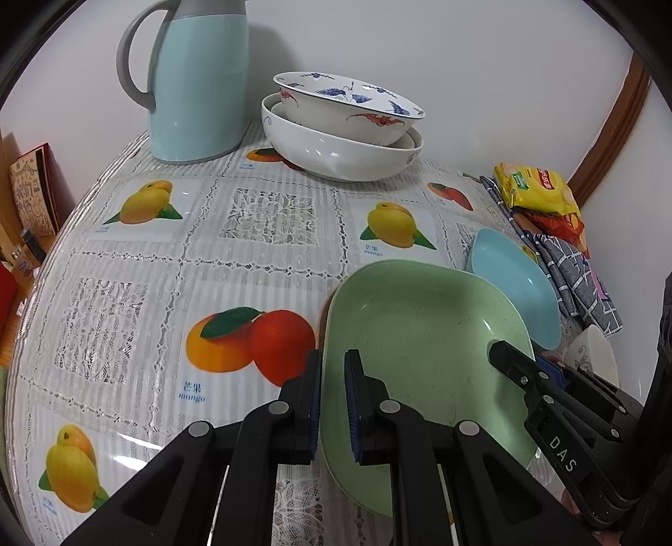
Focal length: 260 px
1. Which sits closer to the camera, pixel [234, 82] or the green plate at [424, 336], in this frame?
The green plate at [424, 336].
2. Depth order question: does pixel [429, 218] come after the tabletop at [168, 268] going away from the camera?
Yes.
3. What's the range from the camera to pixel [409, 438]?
6.2 cm.
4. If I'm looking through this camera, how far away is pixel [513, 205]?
36.1 cm.
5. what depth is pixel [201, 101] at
19.0 cm.
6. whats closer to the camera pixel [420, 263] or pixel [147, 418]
Pixel [147, 418].
